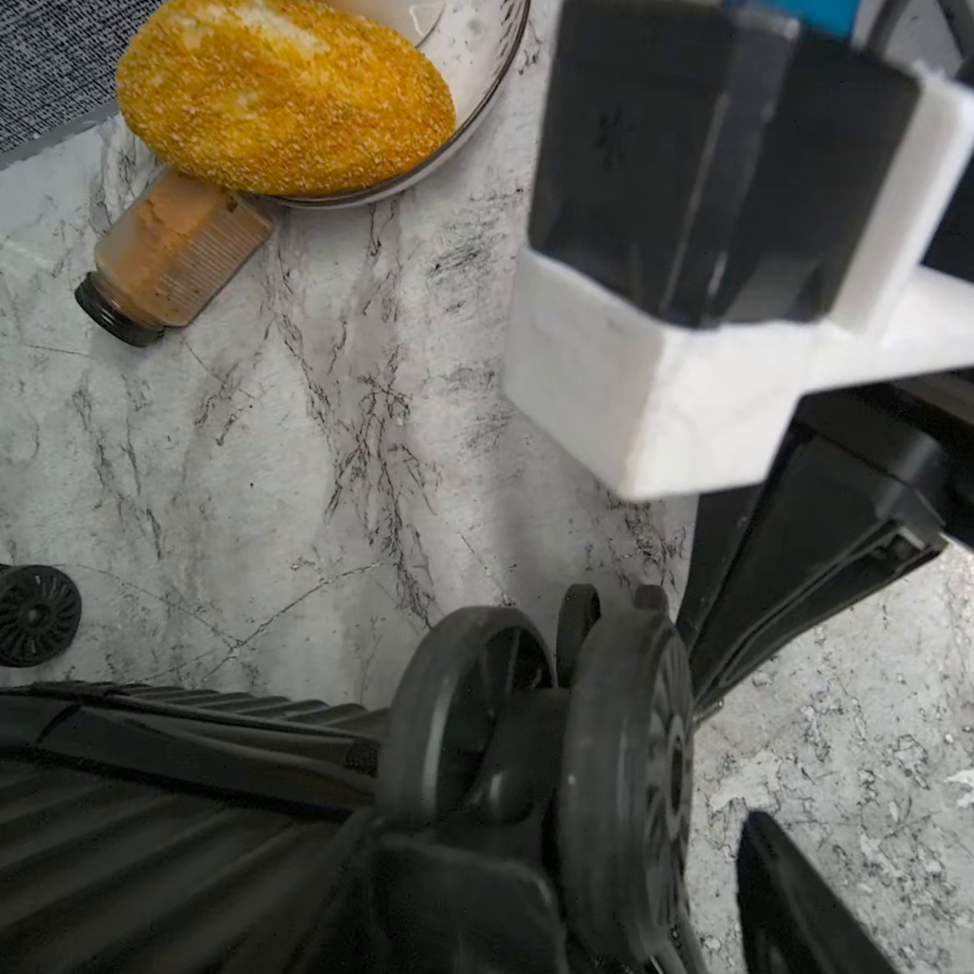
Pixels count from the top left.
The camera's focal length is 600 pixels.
Prompt: How far are you from the wheel @ (423, 761)? Measure from the fingertips.
Response: 1.0 inches

